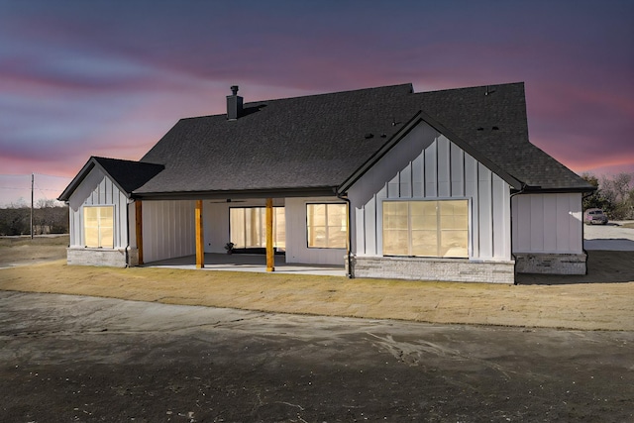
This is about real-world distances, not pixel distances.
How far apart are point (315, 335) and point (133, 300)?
6473 mm

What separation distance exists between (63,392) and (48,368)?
1329mm

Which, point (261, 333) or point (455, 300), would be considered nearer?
point (261, 333)

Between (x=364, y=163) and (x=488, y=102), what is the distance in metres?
7.63

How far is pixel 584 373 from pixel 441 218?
8523 mm

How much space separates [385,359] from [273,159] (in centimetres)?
1380

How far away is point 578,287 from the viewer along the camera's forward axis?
1385cm

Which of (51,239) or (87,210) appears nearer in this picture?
(87,210)

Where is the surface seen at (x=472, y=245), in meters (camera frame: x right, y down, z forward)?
(4.81, 1.05, 14.70)

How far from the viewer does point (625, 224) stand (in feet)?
168

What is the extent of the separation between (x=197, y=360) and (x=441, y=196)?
9.76 meters

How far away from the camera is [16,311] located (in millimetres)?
11992

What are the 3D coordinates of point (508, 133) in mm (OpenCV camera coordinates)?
(7353, -3002, 18156)

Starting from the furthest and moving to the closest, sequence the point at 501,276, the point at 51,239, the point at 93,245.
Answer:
the point at 51,239
the point at 93,245
the point at 501,276

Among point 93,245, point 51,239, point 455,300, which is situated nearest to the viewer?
point 455,300

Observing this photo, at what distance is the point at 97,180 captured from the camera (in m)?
20.6

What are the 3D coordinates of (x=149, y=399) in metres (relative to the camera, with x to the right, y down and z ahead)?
(-2.19, 2.45, 6.16)

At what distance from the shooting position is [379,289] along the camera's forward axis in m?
14.0

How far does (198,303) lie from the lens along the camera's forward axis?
494 inches

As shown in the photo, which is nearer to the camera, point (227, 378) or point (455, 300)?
point (227, 378)

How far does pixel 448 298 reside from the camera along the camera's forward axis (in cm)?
1246

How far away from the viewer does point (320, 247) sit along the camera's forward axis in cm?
1936

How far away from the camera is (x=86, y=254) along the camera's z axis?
20.8 meters
